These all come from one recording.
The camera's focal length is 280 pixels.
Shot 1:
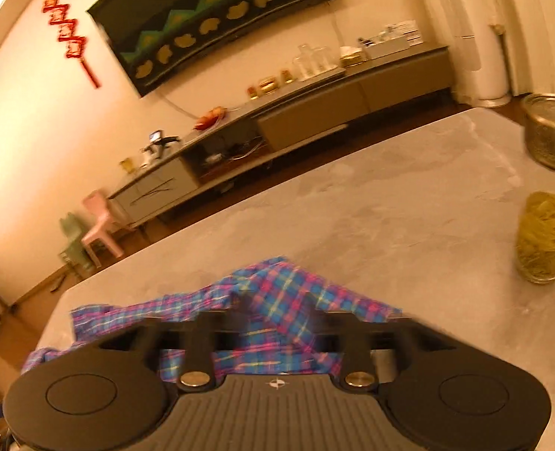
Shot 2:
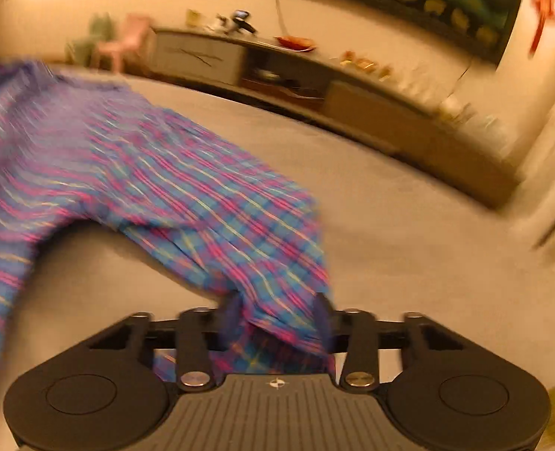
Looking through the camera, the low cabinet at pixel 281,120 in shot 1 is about 1.38 m away.
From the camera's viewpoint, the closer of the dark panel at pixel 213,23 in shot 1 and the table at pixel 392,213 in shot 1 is the table.
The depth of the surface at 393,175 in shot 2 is 0.33 m.
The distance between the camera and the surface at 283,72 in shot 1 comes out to 1.54 m.
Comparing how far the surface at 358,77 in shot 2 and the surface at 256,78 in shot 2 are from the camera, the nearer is the surface at 358,77 in shot 2.
